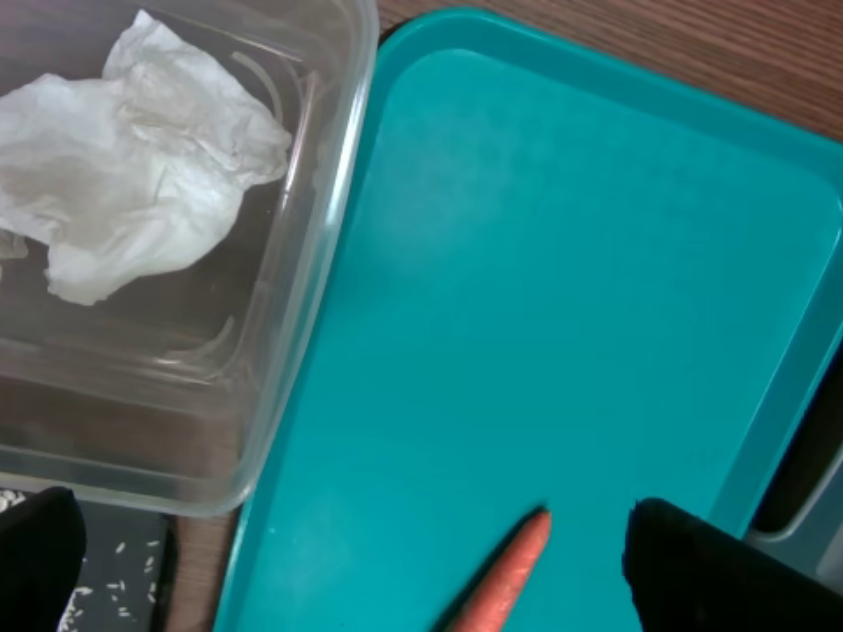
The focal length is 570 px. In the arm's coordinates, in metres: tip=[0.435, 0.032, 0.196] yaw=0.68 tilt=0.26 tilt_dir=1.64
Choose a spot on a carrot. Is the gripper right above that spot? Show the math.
Carrot: at (527, 546)
Spot straight below the gripper: (310, 349)
Offset right in the picture ≈ 0.130 m
Offset up in the picture ≈ -0.150 m
Picture right, in the arm's axes = (cos(yaw), sin(yaw)) = (cos(0.68), sin(0.68)) = (0.778, 0.629)
Picture up, in the arm's axes = (-sin(yaw), cos(yaw)) = (-0.629, 0.778)
Move = offset right * picture right + offset up * picture up = 0.130 * (0.778, 0.629) + (-0.150) * (-0.629, 0.778) = (0.195, -0.035) m
Target = tip + move = (0.435, 0.032) + (0.195, -0.035) = (0.630, -0.003) m
Length of the move = sqrt(0.195^2 + (-0.035)^2) = 0.198 m
Lined up (within 0.02 m)? 0.198 >= 0.02, so no
